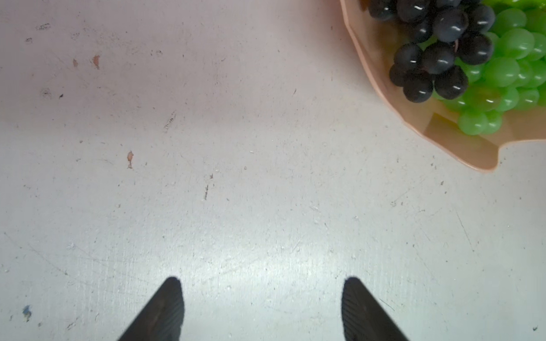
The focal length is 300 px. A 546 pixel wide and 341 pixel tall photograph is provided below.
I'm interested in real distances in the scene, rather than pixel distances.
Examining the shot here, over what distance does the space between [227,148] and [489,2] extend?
22.1 cm

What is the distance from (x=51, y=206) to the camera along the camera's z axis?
0.614ft

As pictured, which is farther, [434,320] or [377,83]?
[434,320]

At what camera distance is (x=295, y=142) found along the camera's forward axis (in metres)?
0.23

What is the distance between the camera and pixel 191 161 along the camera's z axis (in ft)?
0.69

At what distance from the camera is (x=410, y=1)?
170mm

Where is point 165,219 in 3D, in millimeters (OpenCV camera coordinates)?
(-76, 31, 211)

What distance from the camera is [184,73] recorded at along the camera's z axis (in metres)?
0.20

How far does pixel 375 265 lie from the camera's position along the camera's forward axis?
273 millimetres

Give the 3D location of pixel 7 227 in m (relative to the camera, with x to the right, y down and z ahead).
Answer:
(-0.164, 0.032, 0.181)

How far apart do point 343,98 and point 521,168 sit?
217 millimetres

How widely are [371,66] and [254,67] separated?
3.26 inches

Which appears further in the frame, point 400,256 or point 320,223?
point 400,256

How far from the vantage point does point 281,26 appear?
21.6cm

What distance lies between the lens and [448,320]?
1.009 ft

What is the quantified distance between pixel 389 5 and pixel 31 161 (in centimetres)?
24.6

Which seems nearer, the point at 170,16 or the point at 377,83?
the point at 377,83

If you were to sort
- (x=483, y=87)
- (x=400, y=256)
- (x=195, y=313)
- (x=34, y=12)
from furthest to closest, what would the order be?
(x=400, y=256) → (x=195, y=313) → (x=483, y=87) → (x=34, y=12)

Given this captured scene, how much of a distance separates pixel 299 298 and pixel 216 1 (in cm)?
22.3

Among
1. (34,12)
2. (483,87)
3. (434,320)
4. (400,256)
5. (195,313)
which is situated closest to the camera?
(34,12)

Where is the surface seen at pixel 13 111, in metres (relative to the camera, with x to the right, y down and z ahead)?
(-0.159, -0.034, 0.172)

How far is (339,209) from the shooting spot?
0.26m

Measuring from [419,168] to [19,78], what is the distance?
311mm
